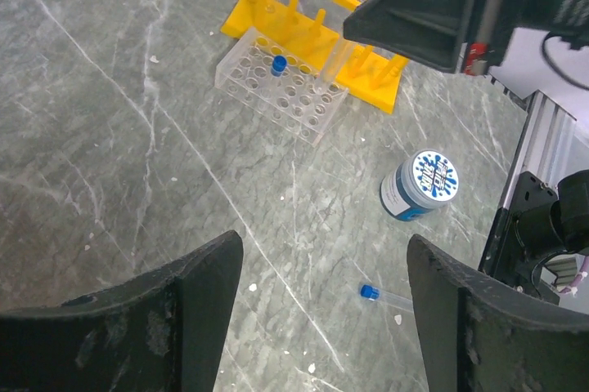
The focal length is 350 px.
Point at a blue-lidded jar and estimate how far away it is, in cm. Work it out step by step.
Pixel: (418, 184)
Opposite edges: (385, 211), (452, 163)
Span in pixels = sqrt((452 - 385)^2 + (211 - 163)^2) = 82 px
Actual span: about 9.2 cm
Depth = focal length * actual span / span in pixels = 350 * 9.2 / 82 = 39.3 cm
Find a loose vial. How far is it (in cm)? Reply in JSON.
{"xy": [384, 296], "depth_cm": 38.4}
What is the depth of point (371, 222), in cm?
41.0
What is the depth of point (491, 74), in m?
0.621
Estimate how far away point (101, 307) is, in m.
0.071
